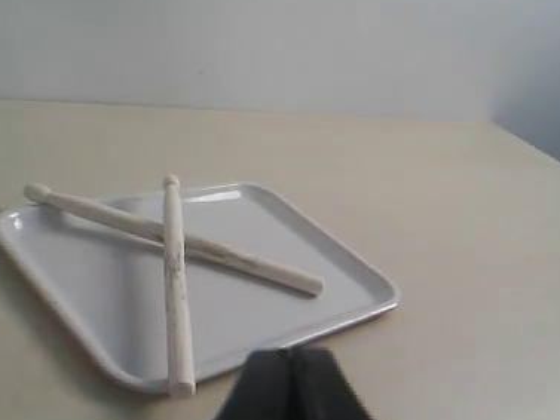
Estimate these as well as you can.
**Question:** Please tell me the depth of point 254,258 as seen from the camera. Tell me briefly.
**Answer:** In this image, the depth of point 254,258 is roughly 53.3 cm.

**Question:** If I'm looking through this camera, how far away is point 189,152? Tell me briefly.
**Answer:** From the lens, point 189,152 is about 70.1 cm away.

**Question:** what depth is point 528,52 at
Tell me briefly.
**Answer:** Measured from the camera, point 528,52 is 107.4 cm away.

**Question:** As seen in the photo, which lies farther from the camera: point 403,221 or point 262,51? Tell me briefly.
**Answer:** Checking point 403,221 against point 262,51, the farther from the camera turns out to be point 262,51.

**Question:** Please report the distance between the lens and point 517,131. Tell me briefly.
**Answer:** From the viewpoint of this photo, point 517,131 is 117.8 cm away.

